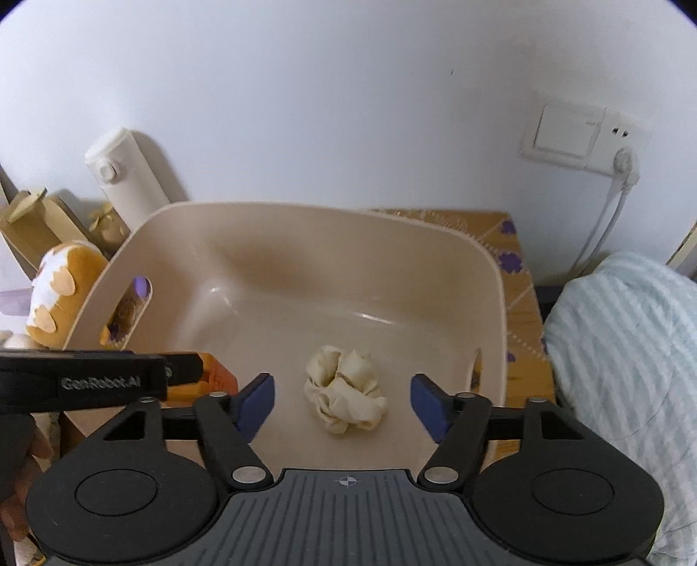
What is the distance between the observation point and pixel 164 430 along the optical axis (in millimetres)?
67

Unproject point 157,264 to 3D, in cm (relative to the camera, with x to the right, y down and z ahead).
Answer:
(-19.5, -3.2, 22.0)

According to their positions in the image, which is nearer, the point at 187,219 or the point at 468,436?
the point at 468,436

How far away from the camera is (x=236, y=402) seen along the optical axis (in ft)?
0.28

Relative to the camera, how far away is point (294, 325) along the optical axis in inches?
10.63

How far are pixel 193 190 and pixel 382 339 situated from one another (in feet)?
1.36

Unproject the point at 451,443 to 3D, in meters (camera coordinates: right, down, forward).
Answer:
(0.028, 0.041, 0.064)

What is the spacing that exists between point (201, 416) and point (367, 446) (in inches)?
6.86

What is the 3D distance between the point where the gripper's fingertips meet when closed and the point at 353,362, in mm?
91

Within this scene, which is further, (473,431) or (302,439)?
(302,439)

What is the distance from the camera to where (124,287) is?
0.18 m

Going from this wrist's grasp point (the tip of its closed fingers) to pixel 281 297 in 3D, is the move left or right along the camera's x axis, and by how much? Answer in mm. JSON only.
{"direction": "left", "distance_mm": 76}

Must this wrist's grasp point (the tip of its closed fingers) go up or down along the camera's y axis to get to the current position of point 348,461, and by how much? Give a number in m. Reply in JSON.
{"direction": "down", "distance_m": 0.106}

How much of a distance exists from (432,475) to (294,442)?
0.19m

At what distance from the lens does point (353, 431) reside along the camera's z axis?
0.21m

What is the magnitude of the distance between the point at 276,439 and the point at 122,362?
15.7cm

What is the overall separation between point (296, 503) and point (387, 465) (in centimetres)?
18.8

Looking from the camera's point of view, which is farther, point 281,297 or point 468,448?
point 281,297

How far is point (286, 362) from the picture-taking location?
250 mm

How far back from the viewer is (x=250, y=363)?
25.0 cm

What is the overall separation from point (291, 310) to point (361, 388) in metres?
0.11

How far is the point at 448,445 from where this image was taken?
0.207 feet

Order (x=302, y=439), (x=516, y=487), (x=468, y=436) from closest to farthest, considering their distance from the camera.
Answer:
(x=516, y=487), (x=468, y=436), (x=302, y=439)

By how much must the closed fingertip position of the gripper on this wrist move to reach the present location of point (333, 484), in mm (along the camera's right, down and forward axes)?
(-5, 7, -78)

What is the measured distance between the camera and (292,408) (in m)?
0.23

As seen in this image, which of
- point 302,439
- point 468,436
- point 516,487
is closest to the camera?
point 516,487

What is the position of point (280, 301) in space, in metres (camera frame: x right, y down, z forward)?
(-0.075, 0.006, 0.283)
